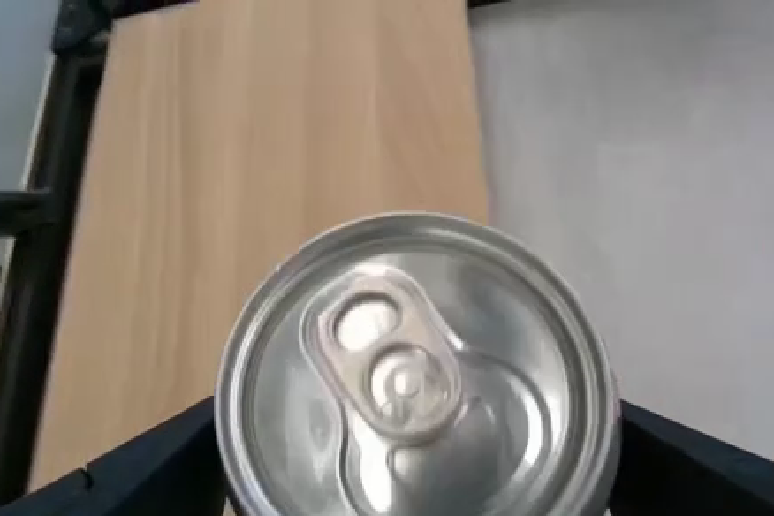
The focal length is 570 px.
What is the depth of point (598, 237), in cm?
26.0
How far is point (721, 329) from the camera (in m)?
0.235
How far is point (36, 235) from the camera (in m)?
0.317
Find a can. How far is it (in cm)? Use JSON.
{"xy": [416, 400], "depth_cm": 8.5}
